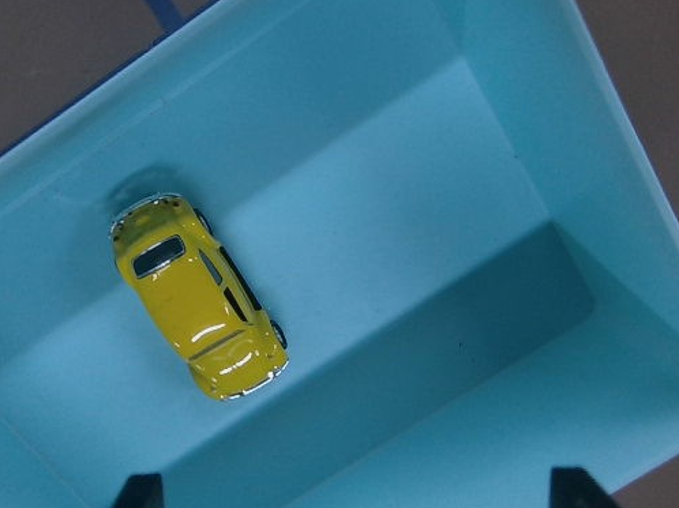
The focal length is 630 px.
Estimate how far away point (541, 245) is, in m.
0.321
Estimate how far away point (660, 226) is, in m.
0.235
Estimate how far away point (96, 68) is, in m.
0.284
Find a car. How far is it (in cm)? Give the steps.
Position in the image: (195, 293)
Endpoints: (133, 204), (259, 387)
Apparent span = √((259 - 133)² + (387 - 204)²) = 222 px
Actual span ≈ 10.3 cm
Depth = focal length × actual span / apparent span = 630 × 10.3 / 222 = 29.2 cm
